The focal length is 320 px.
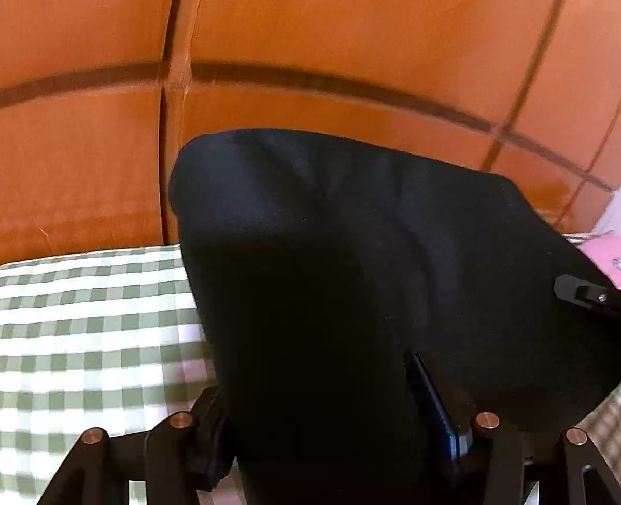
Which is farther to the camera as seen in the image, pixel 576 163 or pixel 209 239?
pixel 576 163

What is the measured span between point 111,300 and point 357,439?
0.21 meters

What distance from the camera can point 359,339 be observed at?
10.3 centimetres

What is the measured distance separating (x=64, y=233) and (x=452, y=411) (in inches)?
13.05

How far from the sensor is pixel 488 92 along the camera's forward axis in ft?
0.97

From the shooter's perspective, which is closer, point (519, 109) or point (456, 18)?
point (456, 18)

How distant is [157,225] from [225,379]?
0.24 meters

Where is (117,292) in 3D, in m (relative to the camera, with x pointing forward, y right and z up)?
(0.216, -0.153, -0.029)

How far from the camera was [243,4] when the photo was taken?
0.584ft

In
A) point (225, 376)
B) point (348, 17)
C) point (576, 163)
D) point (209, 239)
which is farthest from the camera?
point (576, 163)

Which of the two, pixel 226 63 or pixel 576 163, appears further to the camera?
pixel 576 163

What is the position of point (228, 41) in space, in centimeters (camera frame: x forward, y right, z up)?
(19.6, -6.4, 16.0)

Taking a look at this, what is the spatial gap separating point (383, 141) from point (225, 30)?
0.19 meters

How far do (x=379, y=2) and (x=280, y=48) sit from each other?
0.313ft

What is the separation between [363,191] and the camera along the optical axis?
16.4 cm

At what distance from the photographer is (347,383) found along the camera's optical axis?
0.295ft

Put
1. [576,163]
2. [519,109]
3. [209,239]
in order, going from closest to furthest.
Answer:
[209,239], [519,109], [576,163]

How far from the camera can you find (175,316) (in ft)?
0.70

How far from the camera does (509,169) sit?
40.2 centimetres

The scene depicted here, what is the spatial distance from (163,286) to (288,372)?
18.0 cm

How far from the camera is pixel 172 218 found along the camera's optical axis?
0.28 metres

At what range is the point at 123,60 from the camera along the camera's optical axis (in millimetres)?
173

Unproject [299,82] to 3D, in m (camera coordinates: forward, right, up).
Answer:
(0.238, -0.011, 0.142)
